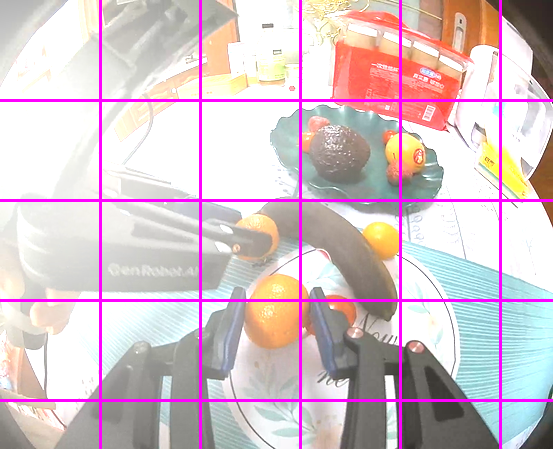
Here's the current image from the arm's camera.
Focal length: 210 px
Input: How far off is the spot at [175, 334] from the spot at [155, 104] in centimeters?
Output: Approx. 151 centimeters.
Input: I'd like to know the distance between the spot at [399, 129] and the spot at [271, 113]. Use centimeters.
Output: Approx. 24 centimeters.
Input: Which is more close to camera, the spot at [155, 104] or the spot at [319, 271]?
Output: The spot at [319, 271].
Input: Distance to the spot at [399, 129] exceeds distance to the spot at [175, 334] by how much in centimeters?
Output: Approx. 13 centimeters.
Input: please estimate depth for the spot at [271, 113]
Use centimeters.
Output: Approx. 36 centimeters.
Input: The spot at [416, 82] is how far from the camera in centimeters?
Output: Approx. 26 centimeters.
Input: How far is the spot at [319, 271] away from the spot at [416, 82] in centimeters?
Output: Approx. 42 centimeters.
